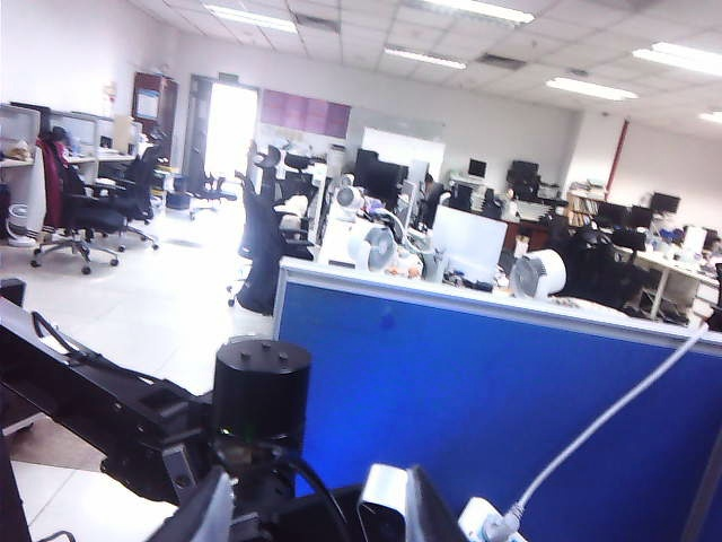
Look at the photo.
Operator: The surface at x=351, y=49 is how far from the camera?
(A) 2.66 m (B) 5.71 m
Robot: (B)
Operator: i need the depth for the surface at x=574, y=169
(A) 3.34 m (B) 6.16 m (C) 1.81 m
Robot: (B)
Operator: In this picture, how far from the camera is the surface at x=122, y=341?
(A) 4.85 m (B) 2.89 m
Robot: (B)
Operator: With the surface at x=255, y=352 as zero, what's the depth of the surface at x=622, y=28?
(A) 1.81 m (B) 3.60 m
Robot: (B)
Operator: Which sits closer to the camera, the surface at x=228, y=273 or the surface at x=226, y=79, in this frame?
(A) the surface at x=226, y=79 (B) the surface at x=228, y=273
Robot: (B)
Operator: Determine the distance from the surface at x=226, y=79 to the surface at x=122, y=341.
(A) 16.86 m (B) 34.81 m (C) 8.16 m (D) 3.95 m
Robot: (D)
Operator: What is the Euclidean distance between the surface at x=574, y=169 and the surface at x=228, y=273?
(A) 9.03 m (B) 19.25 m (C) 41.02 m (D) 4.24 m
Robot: (D)
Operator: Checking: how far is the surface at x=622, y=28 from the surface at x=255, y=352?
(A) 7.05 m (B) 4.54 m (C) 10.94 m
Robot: (B)
